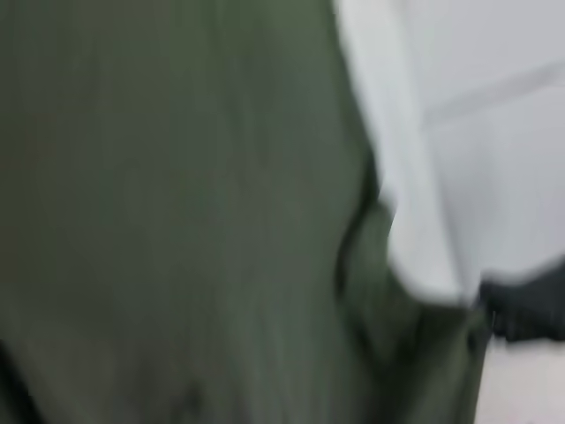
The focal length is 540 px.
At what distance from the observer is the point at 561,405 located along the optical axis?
28.28 inches

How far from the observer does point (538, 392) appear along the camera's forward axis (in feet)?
2.370

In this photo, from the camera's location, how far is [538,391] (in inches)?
28.42

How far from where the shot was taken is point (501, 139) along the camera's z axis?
2.349 ft
